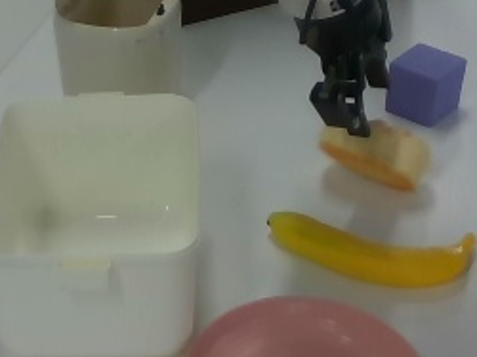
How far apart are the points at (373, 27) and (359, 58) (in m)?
0.038
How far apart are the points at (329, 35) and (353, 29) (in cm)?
2.2
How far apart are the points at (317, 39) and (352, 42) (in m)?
0.030
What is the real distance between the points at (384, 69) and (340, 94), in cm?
10.8
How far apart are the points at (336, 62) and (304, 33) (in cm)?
4.0
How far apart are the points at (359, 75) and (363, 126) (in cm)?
6.8
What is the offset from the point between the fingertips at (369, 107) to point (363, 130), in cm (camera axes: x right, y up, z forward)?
-1.1, -2.4, -2.4
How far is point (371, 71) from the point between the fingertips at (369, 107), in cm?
3.6
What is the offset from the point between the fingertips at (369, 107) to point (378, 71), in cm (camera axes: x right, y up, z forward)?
0.8, 3.5, -0.8
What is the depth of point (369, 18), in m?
1.035
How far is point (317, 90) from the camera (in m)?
1.066
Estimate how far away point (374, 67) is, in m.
1.152
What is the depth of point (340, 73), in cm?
106.7
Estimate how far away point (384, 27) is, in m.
1.131
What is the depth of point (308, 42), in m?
1.063
